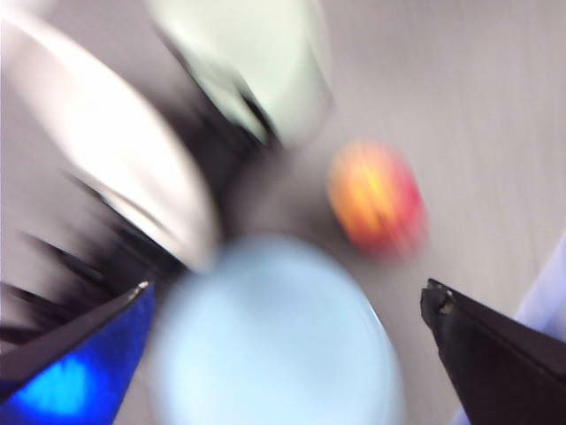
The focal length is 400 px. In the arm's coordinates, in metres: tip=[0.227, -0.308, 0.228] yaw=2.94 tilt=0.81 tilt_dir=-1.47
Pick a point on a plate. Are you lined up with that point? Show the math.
Plate: pixel (275, 346)
Spot straight below the gripper: (374, 351)
Error right in the image ≈ -0.086 m
Error up in the image ≈ 0.005 m
Image right, in the arm's axes = (cos(yaw), sin(yaw)) = (cos(2.94), sin(2.94)) = (-0.980, 0.200)
Image up, in the arm's axes = (-sin(yaw), cos(yaw)) = (-0.200, -0.980)
Move = error right × image right + error up × image up = -0.086 × (-0.980, 0.200) + 0.005 × (-0.200, -0.980) = (0.083, -0.022) m
Goal = tip + move = (0.227, -0.308) + (0.083, -0.022) = (0.310, -0.330) m
Length of the move = √(0.083² + (-0.022)²) = 0.086 m
Lined up (within 0.02 m)? 0.086 ≥ 0.02, so no
